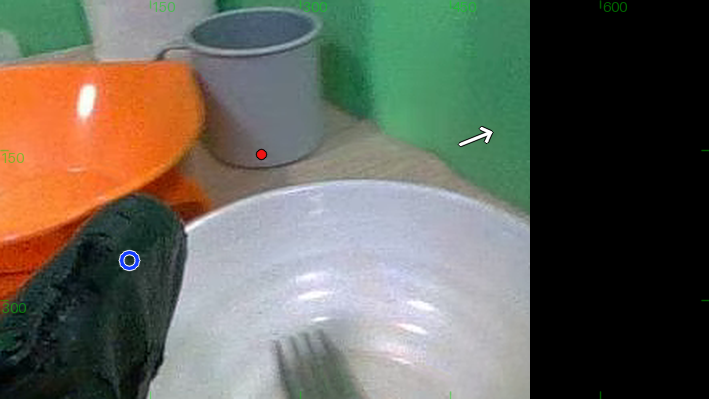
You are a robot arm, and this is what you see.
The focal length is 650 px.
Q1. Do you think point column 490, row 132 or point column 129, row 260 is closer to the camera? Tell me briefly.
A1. Point column 129, row 260.

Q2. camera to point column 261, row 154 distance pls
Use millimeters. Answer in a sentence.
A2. It's roughly 387 mm from the lens.

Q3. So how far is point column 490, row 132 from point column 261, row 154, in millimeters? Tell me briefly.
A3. Just about 133 mm.

